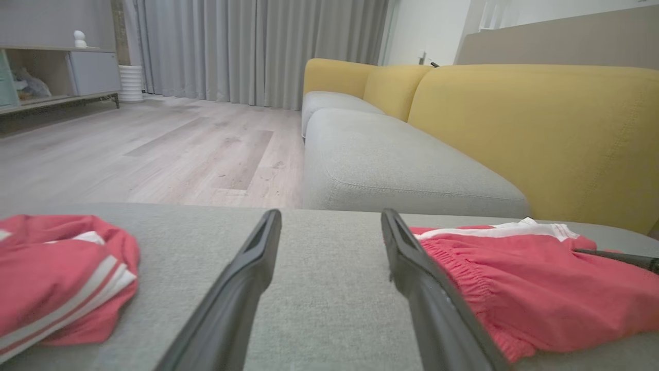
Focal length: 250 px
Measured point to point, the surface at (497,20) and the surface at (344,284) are 1.96 metres apart.
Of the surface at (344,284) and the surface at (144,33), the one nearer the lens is the surface at (344,284).
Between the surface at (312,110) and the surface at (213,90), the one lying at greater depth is the surface at (213,90).
